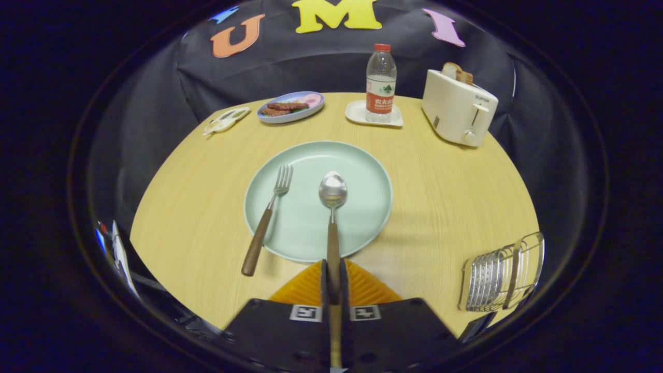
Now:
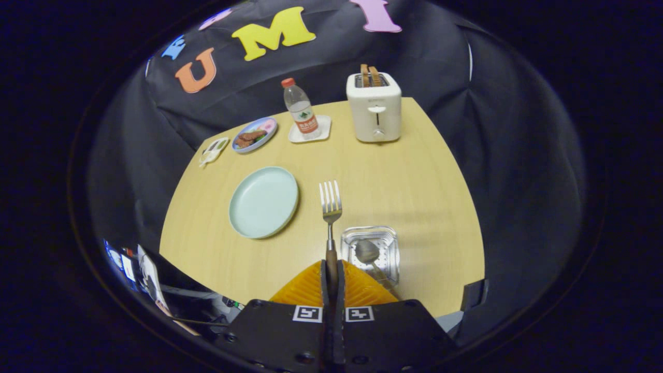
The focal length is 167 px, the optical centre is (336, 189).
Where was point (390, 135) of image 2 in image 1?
[477, 140]
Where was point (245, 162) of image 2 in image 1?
[274, 134]
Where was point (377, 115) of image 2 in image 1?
[476, 114]
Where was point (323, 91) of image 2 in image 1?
hidden
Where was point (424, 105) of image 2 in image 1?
hidden
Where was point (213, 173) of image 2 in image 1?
[219, 146]
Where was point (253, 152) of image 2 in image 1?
[288, 125]
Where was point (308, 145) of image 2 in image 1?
[374, 129]
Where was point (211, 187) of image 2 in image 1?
[212, 163]
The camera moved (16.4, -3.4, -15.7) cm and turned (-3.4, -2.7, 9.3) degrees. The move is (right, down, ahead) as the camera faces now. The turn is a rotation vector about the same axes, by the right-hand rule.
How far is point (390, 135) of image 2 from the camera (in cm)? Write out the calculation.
Same point in image 1: (477, 140)
Lens distortion: too large to triangulate
Depth ≈ 39.6 cm
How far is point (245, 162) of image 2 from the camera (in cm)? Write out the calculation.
Same point in image 1: (274, 134)
Lens distortion: too large to triangulate
Depth ≈ 51.2 cm
